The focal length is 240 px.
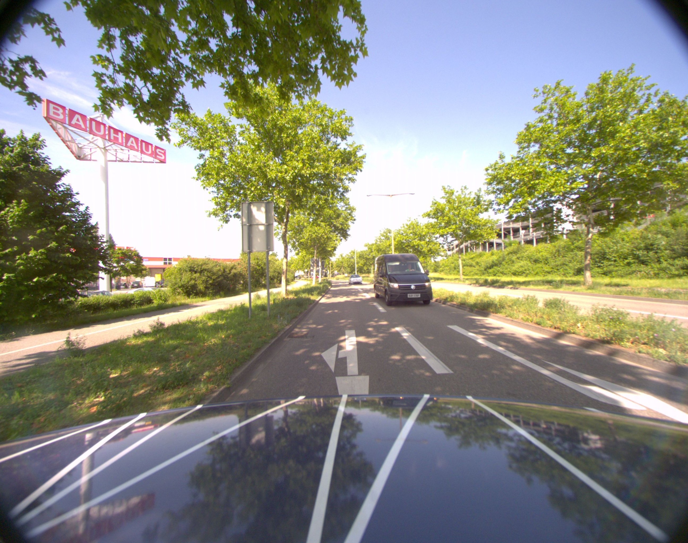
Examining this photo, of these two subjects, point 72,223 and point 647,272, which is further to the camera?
point 647,272

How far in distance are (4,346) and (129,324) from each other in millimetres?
2825

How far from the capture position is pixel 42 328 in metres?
8.01

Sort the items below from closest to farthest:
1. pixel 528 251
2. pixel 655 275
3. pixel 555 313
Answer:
1. pixel 555 313
2. pixel 655 275
3. pixel 528 251

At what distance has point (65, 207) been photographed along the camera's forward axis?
26.8 feet

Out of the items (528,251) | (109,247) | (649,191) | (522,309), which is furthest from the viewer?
(528,251)

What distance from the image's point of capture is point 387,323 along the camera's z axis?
8.08 m

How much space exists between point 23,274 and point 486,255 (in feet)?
221

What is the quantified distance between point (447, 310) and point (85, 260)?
14.6 meters

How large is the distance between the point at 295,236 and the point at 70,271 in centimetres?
2033

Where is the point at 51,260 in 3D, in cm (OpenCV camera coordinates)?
(-926, -44, 762)

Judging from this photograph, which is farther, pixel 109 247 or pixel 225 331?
pixel 109 247

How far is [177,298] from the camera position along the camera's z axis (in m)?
15.8

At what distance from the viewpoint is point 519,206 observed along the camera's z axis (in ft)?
47.3

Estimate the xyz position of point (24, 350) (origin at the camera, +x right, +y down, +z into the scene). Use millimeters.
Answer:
(-8275, 1954, 6224)

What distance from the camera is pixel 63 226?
321 inches

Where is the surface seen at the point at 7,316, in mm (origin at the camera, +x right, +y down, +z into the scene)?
(-10041, 1254, 7174)

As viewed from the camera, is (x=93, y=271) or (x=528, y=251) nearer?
(x=93, y=271)

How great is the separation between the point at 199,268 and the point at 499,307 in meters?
18.3

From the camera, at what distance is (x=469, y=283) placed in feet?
81.4

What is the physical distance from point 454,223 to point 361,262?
50.0 meters

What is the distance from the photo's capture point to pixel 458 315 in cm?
887

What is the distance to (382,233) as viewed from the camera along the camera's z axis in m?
63.5
